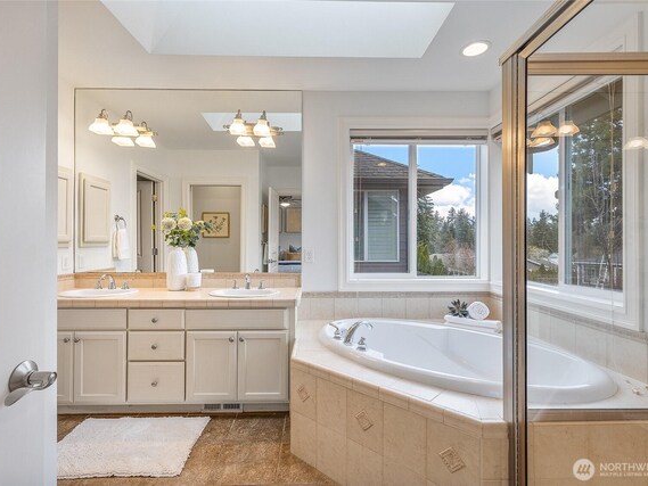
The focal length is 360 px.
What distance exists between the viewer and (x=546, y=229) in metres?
1.65

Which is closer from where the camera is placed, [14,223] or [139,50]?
[14,223]

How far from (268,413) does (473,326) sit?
1.55m

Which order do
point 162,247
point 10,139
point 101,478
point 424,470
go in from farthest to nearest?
point 162,247 > point 101,478 > point 424,470 > point 10,139

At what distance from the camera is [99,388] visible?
232 centimetres

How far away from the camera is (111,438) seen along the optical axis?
6.85 ft

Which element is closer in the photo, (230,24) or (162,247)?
(230,24)

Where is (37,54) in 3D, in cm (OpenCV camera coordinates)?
(-59, -39, 72)

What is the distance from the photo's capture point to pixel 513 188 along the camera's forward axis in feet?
4.68

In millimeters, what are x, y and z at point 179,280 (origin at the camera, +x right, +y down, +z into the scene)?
(-1106, 287, 2717)

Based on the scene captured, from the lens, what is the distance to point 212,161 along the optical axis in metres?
2.89

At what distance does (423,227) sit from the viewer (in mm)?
3027

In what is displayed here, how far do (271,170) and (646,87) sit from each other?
2.23 m

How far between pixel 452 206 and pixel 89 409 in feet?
10.1

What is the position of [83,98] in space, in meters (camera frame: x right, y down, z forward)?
(-1.89, -1.14, 2.78)

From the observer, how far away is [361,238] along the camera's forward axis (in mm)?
2987

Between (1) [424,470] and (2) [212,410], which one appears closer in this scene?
(1) [424,470]

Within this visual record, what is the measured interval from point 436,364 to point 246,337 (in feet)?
4.39

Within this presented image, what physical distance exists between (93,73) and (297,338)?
2.37 meters

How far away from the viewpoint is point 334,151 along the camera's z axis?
9.36 ft

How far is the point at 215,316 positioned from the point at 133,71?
1.82m

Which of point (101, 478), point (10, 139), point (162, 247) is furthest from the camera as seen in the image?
point (162, 247)

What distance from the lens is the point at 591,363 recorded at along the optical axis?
1644 millimetres
